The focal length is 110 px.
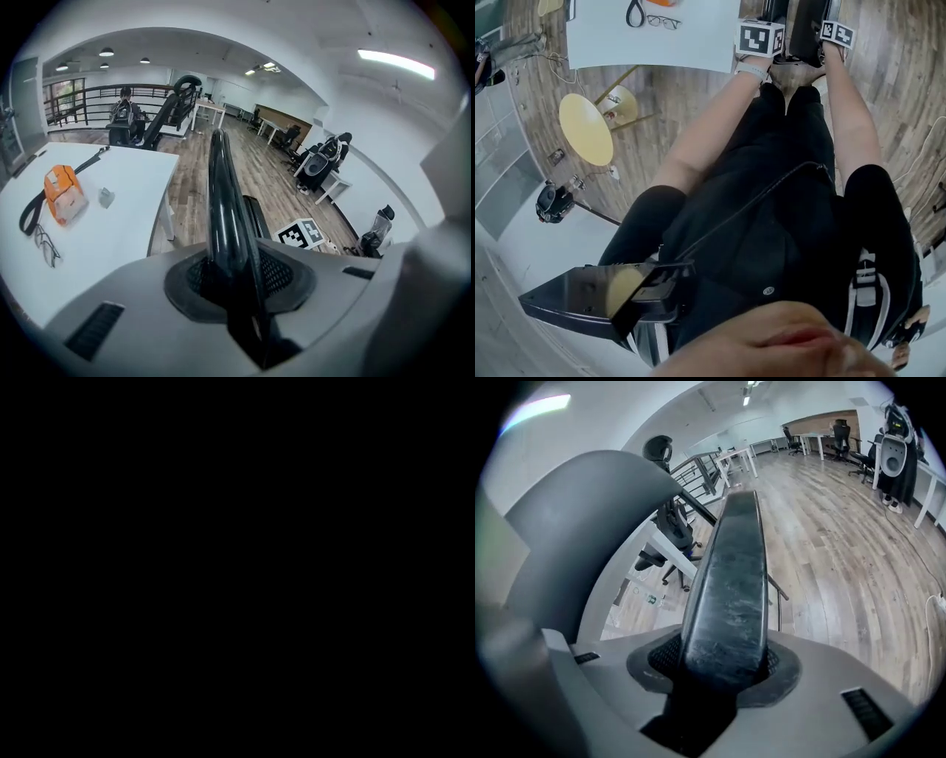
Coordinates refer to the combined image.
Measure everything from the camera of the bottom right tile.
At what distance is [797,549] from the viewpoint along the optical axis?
30.70 inches

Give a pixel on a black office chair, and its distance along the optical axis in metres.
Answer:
(669, 530), 0.748 metres

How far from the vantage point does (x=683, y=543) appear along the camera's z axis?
89.6 centimetres

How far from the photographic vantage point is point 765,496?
4.695 feet

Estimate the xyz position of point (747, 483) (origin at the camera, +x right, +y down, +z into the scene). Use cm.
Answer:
(83.7, -198.1, 208.8)

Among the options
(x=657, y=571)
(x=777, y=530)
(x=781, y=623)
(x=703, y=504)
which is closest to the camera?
(x=781, y=623)

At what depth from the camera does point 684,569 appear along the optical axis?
1.811ft

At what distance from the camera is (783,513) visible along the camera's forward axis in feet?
3.49

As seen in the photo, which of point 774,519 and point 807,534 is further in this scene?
point 774,519

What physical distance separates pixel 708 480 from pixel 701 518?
35.69 inches

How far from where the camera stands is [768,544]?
37.64 inches

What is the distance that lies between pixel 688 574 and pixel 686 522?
60.7cm

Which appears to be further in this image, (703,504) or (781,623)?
(703,504)

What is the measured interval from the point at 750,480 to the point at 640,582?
9.676 feet

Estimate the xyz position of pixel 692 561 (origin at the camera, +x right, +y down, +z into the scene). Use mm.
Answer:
(-198, -95, 1227)

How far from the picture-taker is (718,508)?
74.77 inches

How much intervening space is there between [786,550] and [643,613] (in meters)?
1.78

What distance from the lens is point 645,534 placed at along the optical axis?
1.185ft
